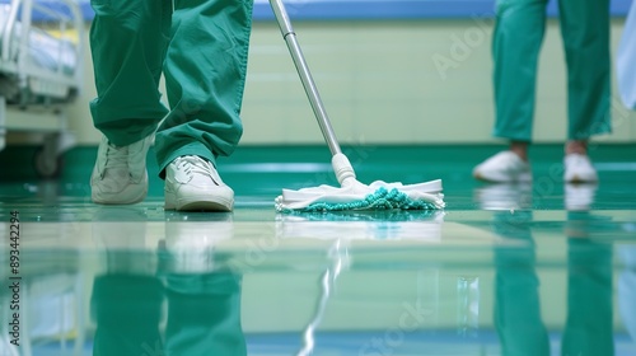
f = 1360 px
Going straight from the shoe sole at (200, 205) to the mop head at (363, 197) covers 1 foot.
